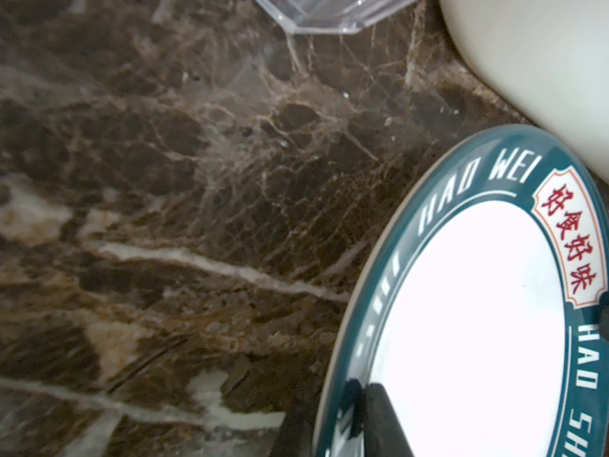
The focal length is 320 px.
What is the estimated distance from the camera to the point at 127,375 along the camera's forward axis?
93mm

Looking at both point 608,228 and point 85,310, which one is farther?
point 608,228

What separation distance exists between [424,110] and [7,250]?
0.137 m

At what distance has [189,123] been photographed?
0.094 metres

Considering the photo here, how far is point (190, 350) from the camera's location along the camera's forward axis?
99mm

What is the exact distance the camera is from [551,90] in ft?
0.394

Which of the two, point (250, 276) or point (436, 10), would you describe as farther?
point (436, 10)

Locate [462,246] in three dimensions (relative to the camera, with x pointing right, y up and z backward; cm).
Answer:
(6.9, -0.7, -13.4)

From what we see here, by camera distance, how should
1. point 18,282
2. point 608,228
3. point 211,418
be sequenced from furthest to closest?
1. point 608,228
2. point 211,418
3. point 18,282

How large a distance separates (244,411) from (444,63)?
147mm

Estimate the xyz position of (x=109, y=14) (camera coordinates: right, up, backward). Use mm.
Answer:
(-48, 49, -84)

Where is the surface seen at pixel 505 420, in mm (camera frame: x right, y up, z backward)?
(105, -94, -161)

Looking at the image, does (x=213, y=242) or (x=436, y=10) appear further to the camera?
(x=436, y=10)

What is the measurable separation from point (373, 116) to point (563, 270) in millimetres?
145

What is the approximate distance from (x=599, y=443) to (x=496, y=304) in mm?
117

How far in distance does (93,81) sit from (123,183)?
0.024 m

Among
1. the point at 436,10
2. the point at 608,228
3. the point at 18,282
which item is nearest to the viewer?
the point at 18,282

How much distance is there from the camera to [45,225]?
0.083 meters

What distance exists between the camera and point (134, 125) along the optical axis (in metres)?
0.089

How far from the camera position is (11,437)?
0.084 meters

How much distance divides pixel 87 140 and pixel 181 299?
0.045 meters

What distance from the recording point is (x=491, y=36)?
111 mm

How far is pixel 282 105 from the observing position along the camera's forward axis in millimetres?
105
